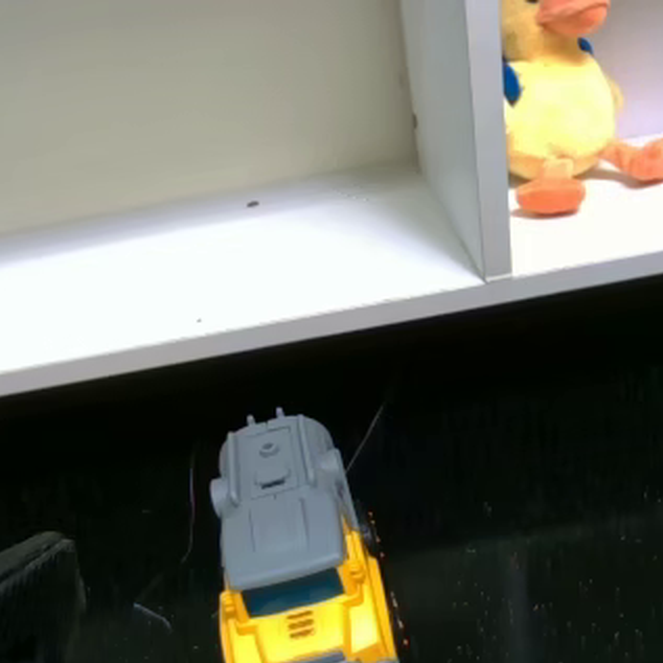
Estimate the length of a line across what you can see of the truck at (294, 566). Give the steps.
Actual size ~ 5.1 cm
Opposite edges: (223, 583), (370, 549)
Size in pixels = sqrt((370 - 223)**2 + (583 - 549)**2) = 151 px
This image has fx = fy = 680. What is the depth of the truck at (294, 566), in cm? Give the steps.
Distance = focal length * actual size / size in pixels = 680 * 5.1 / 151 = 23.0 cm
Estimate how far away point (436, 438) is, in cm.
36.7
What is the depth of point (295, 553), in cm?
21.8
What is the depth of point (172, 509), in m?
0.355
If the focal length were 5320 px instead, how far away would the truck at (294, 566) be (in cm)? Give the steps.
Distance = focal length * actual size / size in pixels = 5320 * 5.1 / 151 = 179.7 cm
